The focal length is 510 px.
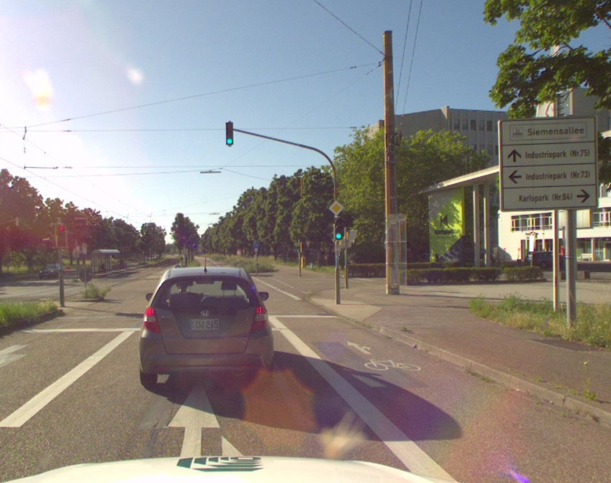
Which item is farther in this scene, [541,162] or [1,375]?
[541,162]

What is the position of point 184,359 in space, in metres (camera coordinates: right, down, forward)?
(-1.42, 1.36, 5.78)

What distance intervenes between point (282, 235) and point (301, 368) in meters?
59.3

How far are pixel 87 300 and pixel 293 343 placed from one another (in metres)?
13.8

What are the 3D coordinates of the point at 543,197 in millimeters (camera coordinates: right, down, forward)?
(4528, -821, 11156)

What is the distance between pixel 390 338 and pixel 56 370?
6.63m

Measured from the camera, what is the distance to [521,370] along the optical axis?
7.26 metres

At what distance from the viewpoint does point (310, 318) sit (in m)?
14.4

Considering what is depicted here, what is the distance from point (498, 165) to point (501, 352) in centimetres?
409

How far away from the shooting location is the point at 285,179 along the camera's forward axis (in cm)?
7953

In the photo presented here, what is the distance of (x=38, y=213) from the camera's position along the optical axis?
240 ft

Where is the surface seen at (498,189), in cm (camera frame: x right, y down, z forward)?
(371, -101, 1116)

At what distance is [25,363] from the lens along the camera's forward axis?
7410 mm

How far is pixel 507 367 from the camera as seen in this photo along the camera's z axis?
290 inches

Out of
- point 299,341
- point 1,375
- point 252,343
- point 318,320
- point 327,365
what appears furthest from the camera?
point 318,320

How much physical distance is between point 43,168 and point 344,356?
17000 mm

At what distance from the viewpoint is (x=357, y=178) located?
202ft

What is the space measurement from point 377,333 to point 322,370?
4521mm

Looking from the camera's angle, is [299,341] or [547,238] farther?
[547,238]

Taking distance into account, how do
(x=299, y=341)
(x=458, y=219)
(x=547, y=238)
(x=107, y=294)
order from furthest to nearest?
(x=547, y=238) > (x=458, y=219) > (x=107, y=294) > (x=299, y=341)

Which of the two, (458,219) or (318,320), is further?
(458,219)

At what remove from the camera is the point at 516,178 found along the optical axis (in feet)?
36.5

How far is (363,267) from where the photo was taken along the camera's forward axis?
45.0m
